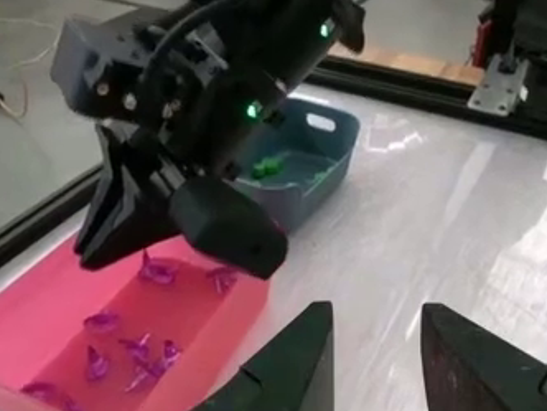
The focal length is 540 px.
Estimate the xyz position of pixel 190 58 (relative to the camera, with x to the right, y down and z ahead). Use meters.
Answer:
(-0.040, -0.072, 0.272)

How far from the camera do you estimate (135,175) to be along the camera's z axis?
302 mm

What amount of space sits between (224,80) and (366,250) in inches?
9.16

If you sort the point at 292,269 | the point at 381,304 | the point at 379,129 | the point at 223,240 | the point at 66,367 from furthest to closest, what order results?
the point at 379,129 → the point at 292,269 → the point at 381,304 → the point at 66,367 → the point at 223,240

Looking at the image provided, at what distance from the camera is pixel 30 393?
347 millimetres

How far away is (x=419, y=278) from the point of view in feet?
1.393

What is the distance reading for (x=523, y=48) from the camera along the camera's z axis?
1.857 ft

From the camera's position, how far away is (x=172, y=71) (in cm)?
25.9

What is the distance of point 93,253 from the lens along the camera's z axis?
320mm

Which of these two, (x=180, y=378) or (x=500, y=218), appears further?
(x=500, y=218)

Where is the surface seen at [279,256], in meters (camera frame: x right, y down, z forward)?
(0.004, 0.027, 0.276)

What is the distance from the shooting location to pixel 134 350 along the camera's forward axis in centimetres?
37.2

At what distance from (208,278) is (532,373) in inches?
14.61

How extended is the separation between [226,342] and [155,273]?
0.104m

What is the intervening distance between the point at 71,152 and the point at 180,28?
7.023 ft

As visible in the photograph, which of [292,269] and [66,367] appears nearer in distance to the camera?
[66,367]

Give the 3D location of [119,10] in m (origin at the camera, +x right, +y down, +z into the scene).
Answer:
(-0.981, -1.251, 3.631)

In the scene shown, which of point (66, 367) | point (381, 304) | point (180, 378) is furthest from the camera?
point (381, 304)

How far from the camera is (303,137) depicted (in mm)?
567

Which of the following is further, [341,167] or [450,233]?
[341,167]

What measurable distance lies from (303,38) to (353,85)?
1.422 feet

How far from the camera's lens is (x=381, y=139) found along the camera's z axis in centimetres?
60.3

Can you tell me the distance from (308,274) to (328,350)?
352 mm
